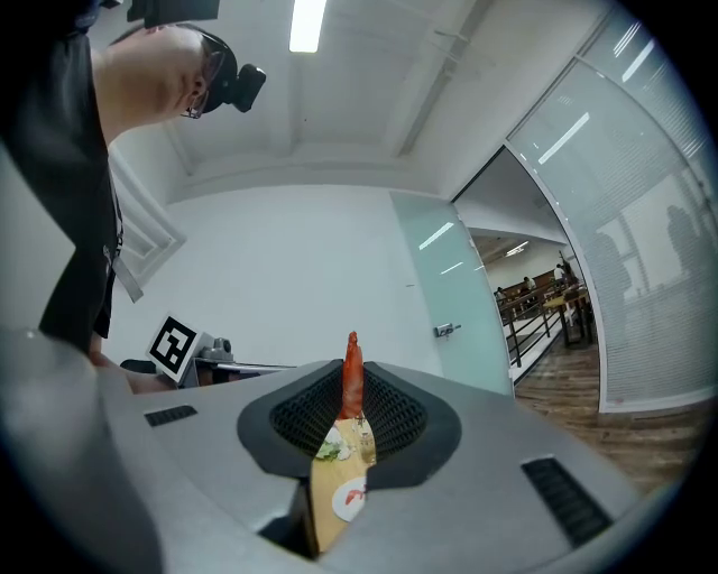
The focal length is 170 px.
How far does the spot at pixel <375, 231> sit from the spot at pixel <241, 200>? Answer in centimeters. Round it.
123
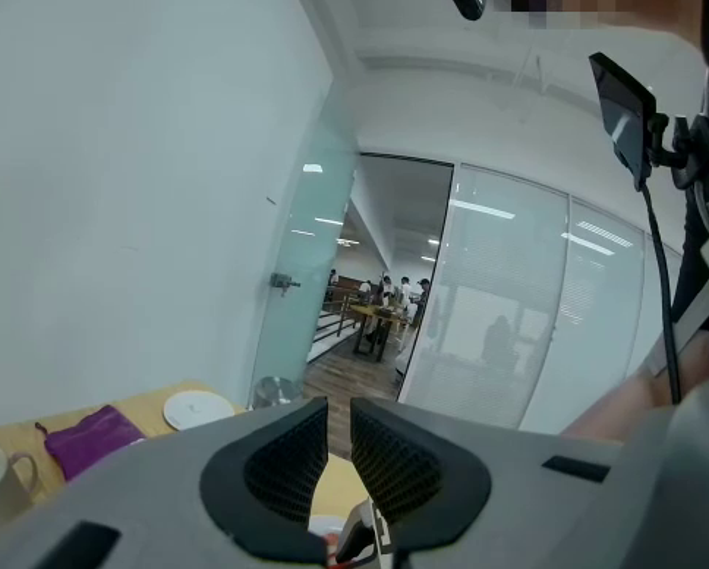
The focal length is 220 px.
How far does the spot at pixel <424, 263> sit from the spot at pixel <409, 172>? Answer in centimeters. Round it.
127
